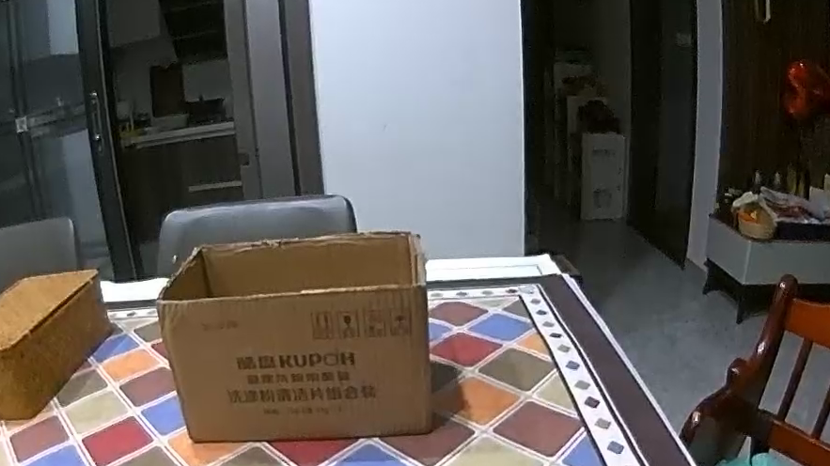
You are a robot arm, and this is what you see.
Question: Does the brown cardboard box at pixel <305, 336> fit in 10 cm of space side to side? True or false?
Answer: false

